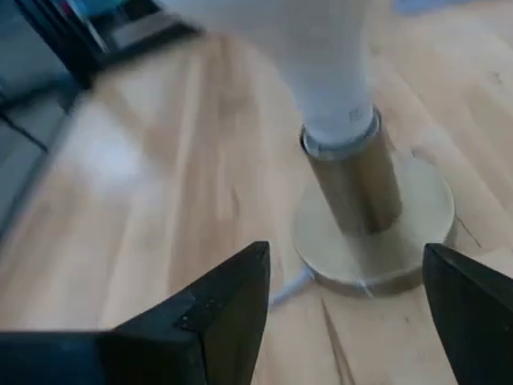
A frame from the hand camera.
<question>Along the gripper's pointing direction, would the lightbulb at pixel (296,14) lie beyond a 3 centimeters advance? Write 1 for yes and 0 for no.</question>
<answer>0</answer>
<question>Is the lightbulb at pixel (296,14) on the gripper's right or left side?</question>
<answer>Left.</answer>
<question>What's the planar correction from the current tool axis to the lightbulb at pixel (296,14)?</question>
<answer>Left by 1.5 centimeters, then up by 6.4 centimeters.</answer>
